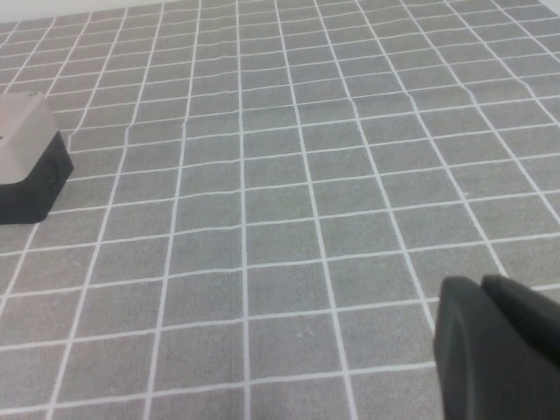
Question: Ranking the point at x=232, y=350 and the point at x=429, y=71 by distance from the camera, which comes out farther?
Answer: the point at x=429, y=71

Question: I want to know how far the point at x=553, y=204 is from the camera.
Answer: 31.8 cm

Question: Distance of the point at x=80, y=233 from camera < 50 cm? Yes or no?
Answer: yes

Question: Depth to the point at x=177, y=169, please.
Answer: 37.5 cm

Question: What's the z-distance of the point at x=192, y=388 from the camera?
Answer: 24.8 cm

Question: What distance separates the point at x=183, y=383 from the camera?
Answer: 25.1 cm

